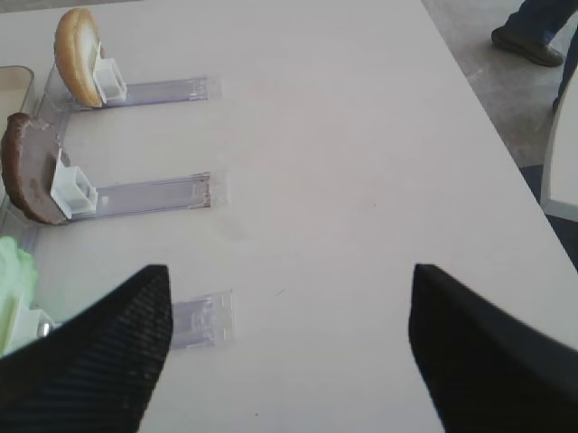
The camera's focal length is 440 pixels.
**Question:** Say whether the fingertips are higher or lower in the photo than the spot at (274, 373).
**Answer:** Higher

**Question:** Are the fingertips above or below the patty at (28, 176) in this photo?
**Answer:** Below

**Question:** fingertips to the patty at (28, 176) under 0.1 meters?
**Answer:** No

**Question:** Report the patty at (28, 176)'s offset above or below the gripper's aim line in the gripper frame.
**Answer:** 0.034 meters down

